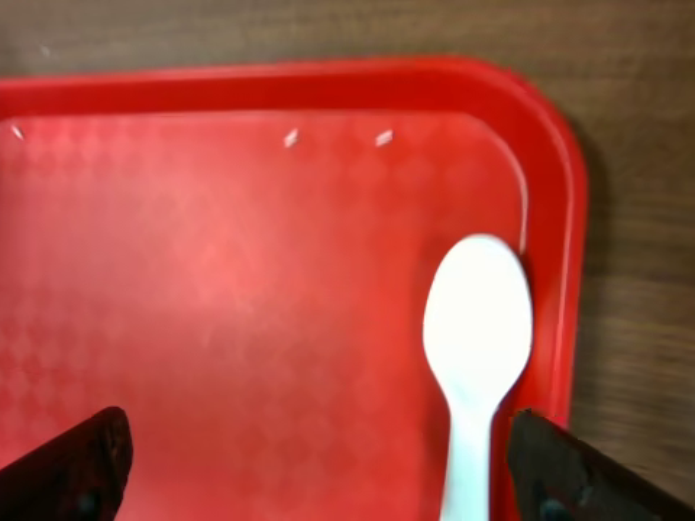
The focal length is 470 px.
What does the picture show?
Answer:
A white spoon lies in a red tray on a wooden surface, with dark gripper fingers at the bottom edge.
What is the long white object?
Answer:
A white spoon
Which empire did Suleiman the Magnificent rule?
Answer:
Suleiman the Magnificent ruled the Ottoman Empire.
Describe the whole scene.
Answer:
A red tray with rounded corners and a checkered texture rests on a brown wood-grain surface. A white spoon lies along its right side, and the rest of the visible tray looks empty. Two dark gripper fingers reach in from the bottom corners.
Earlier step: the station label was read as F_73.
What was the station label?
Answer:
The station label was F_73.
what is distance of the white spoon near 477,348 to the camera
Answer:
That's 155 millimetres.
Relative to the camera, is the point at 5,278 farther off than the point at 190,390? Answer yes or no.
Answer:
yes
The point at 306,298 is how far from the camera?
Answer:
About 179 millimetres.
